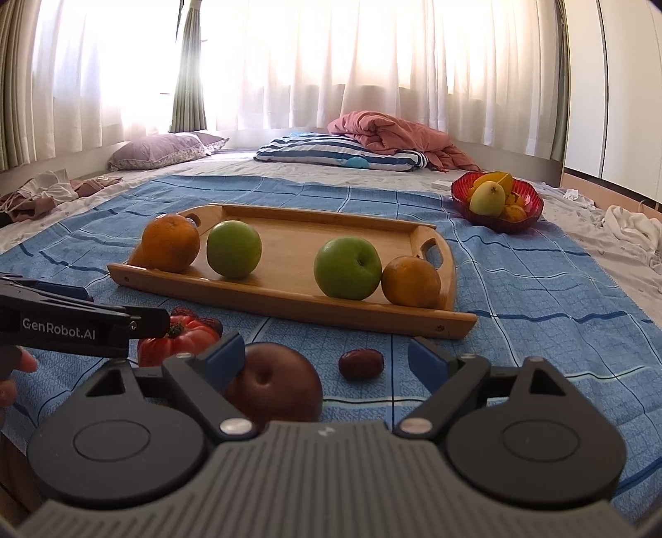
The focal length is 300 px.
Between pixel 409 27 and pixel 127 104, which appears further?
pixel 409 27

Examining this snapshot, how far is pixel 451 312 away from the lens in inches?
9.47

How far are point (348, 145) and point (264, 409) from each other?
1193 mm

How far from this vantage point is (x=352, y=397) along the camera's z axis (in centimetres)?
18.6

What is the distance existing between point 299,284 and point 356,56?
5.342 feet

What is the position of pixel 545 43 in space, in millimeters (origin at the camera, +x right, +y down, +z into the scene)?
(1316, -1327, 1131)

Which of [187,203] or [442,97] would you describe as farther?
[442,97]

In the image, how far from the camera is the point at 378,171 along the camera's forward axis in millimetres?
1117

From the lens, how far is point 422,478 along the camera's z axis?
0.04 meters

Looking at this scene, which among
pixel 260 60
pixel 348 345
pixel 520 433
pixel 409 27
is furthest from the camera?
pixel 260 60

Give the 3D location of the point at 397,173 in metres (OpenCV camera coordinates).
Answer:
(0.257, -0.330, 1.080)

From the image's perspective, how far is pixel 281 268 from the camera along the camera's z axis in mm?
337

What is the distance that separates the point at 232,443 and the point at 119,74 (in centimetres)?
175.9

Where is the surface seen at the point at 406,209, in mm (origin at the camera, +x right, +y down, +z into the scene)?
(163, -110, 613)

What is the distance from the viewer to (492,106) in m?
1.40

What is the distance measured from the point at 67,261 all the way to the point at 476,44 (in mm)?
1976

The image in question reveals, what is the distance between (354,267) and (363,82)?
1626 mm

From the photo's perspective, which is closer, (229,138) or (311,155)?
(311,155)

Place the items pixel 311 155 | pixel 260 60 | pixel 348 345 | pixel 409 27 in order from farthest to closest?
pixel 260 60 → pixel 409 27 → pixel 311 155 → pixel 348 345

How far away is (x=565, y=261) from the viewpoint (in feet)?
1.29

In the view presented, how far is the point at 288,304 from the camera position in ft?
0.84

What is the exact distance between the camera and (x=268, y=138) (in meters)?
1.72

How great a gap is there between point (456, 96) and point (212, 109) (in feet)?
4.76
